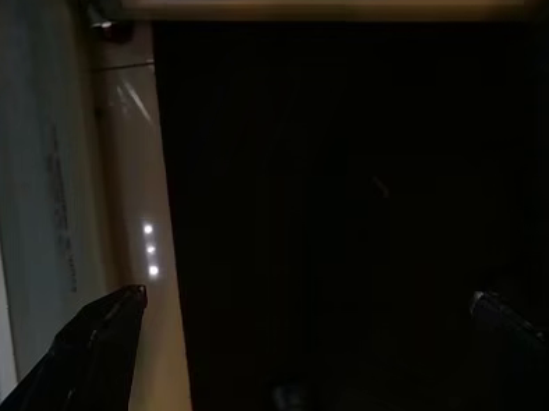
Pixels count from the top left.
From the lens, the spot at column 179, row 307 is about 70.5 cm away.
Comparing the spot at column 78, row 244 with the spot at column 512, row 311, the nearer to the camera is the spot at column 512, row 311.
Out of the spot at column 67, row 142 and the spot at column 121, row 369, the one further from the camera is the spot at column 67, row 142.
